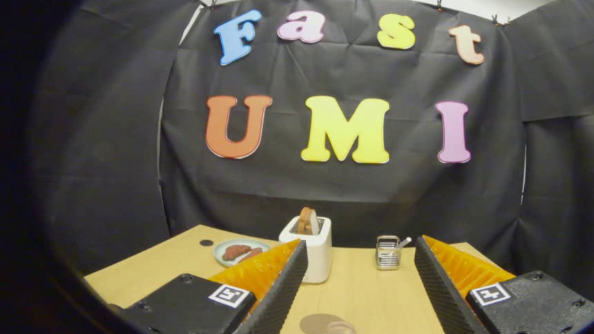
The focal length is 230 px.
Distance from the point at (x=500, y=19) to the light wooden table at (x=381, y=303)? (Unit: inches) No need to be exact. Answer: 71
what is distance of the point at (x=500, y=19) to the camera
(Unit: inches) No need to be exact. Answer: 26
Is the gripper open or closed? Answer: The gripper is open, with a wide gap between its two fingers.
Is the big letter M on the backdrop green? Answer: No, the big letter M is yellow.
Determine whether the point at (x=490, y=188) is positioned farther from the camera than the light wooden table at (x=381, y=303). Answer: yes
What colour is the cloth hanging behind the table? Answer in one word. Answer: Black
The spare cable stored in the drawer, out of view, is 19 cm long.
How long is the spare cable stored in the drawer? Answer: 19 cm
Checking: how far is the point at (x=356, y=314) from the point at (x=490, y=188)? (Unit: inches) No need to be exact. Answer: 33
